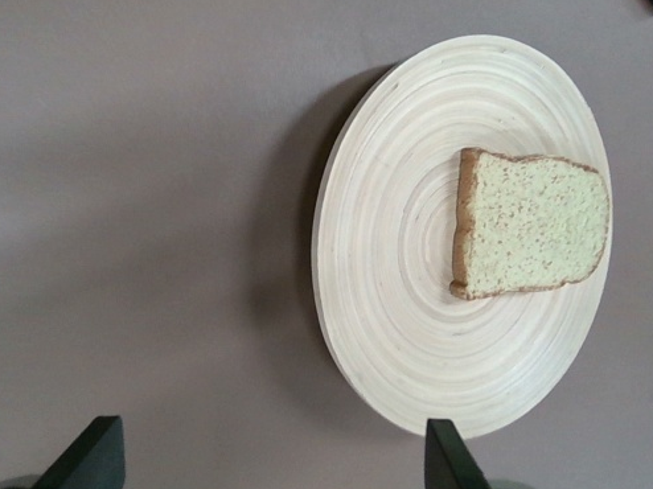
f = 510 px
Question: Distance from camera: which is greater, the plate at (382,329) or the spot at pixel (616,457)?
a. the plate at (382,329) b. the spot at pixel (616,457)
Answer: b

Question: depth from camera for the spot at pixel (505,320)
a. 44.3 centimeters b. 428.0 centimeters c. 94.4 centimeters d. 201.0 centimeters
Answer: a

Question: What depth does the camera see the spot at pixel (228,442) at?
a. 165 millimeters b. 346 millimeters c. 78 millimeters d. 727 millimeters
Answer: b

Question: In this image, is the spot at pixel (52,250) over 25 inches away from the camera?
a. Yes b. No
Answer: b

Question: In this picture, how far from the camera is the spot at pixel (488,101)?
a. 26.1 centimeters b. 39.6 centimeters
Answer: b

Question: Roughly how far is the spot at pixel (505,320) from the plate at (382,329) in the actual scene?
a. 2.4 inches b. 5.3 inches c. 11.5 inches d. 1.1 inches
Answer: b

